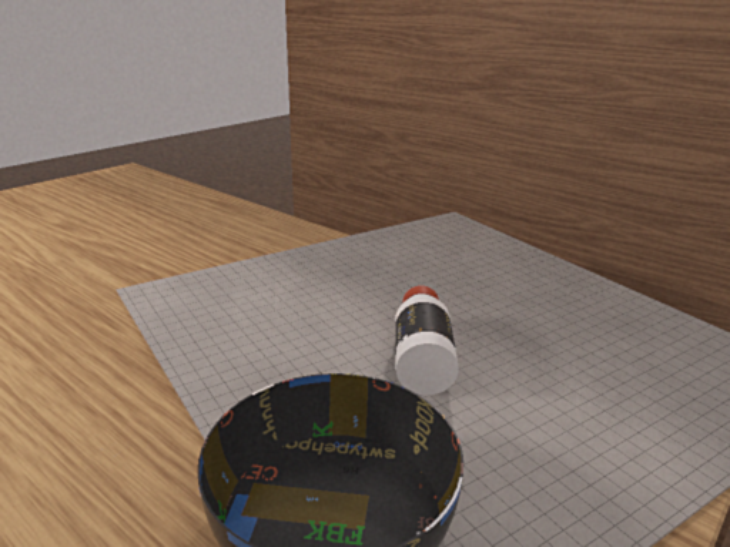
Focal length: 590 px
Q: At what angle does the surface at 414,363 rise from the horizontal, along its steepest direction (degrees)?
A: 90°
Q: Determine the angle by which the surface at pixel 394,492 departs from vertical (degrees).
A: 90°
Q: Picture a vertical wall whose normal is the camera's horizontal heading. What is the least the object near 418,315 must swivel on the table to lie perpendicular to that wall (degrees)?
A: 2°
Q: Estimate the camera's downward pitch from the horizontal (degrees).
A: 26°
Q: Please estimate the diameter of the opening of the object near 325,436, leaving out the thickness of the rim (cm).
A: 13.0 centimeters
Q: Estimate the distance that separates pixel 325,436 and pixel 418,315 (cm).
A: 11.3 centimeters
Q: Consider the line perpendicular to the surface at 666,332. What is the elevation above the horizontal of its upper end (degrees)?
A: 90°
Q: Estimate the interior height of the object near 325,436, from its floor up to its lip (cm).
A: 4.0 centimeters
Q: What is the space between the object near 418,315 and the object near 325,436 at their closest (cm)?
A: 4.4 centimeters
